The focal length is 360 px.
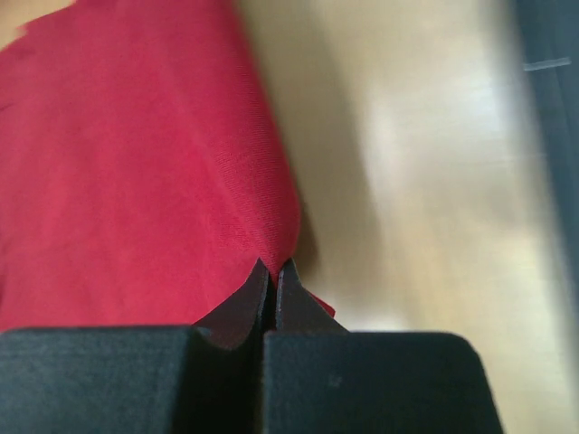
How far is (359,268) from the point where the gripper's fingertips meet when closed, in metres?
0.075

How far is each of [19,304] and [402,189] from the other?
13.42 inches

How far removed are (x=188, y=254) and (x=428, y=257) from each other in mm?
155

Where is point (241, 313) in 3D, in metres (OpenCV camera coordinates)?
(-0.013, 0.023, 0.088)

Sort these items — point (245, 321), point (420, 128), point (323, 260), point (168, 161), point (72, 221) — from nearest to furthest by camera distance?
point (245, 321), point (420, 128), point (323, 260), point (168, 161), point (72, 221)

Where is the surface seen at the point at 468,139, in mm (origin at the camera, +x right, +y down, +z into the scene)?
(93, -43, 186)

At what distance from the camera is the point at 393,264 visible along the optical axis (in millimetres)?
200

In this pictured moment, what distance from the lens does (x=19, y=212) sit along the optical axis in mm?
313

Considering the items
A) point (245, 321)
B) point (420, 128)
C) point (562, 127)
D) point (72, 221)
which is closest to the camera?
point (245, 321)

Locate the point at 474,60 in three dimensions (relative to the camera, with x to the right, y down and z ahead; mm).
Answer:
(96, -85, 184)

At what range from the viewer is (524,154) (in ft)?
0.577

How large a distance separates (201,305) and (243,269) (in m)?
0.049

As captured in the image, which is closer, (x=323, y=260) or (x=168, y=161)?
(x=323, y=260)

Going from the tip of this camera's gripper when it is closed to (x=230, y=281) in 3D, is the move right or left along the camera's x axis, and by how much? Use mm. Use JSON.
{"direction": "left", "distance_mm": 32}

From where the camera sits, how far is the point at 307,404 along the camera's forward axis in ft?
0.098

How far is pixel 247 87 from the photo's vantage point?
0.195 metres

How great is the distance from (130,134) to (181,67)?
3.01 inches

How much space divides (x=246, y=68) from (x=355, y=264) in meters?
0.129

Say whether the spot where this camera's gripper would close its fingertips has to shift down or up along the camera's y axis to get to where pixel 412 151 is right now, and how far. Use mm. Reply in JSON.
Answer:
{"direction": "up", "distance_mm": 58}

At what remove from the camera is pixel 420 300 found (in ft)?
0.639

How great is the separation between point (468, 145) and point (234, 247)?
14.4cm

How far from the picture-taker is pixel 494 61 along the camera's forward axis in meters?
0.181

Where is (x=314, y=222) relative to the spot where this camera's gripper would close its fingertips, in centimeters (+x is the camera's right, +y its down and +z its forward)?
(2.0, -1.8, 6.8)

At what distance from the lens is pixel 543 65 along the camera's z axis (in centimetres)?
16.7

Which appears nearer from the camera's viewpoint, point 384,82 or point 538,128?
point 538,128

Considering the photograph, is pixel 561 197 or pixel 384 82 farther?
pixel 384 82

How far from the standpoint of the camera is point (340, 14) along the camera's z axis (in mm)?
211
